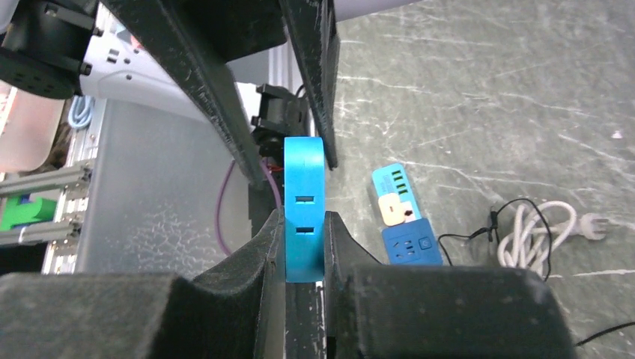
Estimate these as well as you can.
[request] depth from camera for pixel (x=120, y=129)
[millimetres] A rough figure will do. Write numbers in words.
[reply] Seven hundred thirteen millimetres
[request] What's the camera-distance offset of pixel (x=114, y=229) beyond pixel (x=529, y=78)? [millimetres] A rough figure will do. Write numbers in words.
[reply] One hundred twenty-six millimetres
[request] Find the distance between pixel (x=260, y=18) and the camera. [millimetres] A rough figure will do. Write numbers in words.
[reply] One hundred sixty-one millimetres
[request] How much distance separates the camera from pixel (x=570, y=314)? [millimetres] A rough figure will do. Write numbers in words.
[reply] Four hundred millimetres
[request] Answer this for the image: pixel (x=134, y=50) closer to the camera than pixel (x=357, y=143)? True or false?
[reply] True
